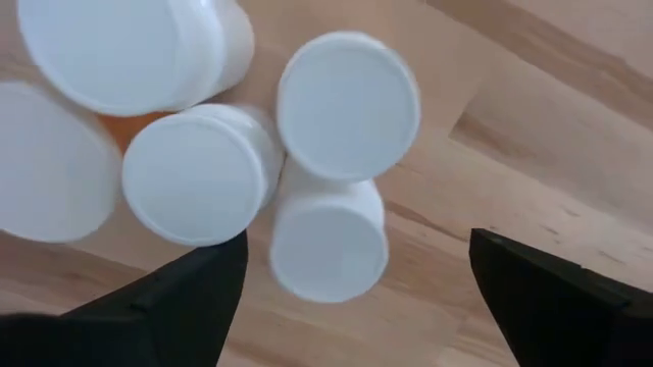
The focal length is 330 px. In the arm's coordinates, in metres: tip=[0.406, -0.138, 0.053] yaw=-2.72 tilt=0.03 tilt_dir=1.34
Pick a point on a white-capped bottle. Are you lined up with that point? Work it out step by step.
White-capped bottle: at (329, 240)
Going straight down, the gripper lands at: (363, 238)
Gap right in the image ≈ -0.011 m
Gap up in the image ≈ 0.007 m
Image right, in the arm's axes = (cos(yaw), sin(yaw)) = (cos(-2.72), sin(-2.72)) = (-0.912, -0.409)
Image up, in the arm's axes = (-sin(yaw), cos(yaw)) = (0.409, -0.912)
Move = gap right × image right + gap up × image up = -0.011 × (-0.912, -0.409) + 0.007 × (0.409, -0.912) = (0.013, -0.002) m
Target = tip + move = (0.406, -0.138) + (0.013, -0.002) = (0.419, -0.140) m
Length of the move = √(0.013² + (-0.002)²) = 0.013 m
Lined up (within 0.02 m)? 0.013 < 0.02, so yes
